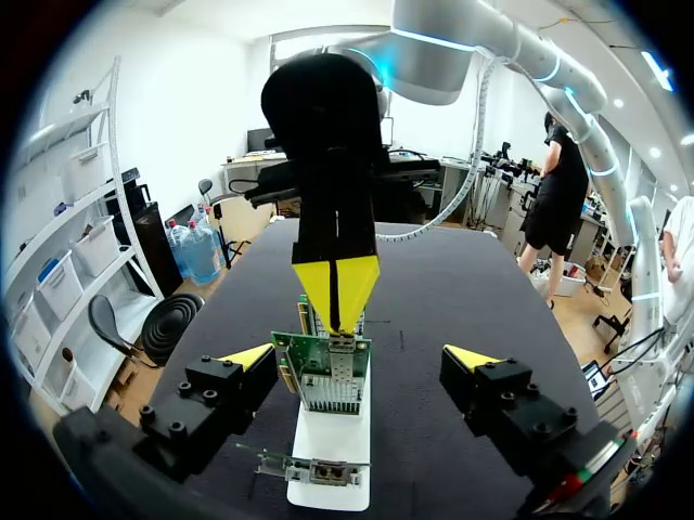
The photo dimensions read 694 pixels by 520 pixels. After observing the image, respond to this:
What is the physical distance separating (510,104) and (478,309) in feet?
9.698

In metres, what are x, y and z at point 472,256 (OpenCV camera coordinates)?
(0.287, -0.022, 0.522)

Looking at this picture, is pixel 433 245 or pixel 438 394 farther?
pixel 433 245

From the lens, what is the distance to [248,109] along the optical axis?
2.467m

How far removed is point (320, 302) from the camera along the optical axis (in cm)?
12.4

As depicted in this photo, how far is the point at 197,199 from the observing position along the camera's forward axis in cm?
198.7

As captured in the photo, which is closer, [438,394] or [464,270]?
[438,394]

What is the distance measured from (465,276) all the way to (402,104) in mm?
2697

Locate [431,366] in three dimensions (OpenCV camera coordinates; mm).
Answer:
(99, 137, 275)

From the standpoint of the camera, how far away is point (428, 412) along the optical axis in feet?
0.721

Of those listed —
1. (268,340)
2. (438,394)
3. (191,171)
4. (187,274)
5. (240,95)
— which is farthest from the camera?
(240,95)

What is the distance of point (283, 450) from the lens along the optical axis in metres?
0.175

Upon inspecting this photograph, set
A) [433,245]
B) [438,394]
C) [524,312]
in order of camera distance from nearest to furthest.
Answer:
[438,394], [524,312], [433,245]

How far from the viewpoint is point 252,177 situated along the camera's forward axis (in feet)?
8.695

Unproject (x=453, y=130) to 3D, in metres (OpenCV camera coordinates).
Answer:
(1.203, -1.688, 2.317)

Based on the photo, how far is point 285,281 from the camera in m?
0.417

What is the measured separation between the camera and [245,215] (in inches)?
49.80

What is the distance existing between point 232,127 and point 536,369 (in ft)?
11.184

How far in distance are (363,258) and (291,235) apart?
48.4cm

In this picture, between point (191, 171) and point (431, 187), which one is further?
point (431, 187)

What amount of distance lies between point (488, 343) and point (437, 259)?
245 mm

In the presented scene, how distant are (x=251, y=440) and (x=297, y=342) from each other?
0.554 ft

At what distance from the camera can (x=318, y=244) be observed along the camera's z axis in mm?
135
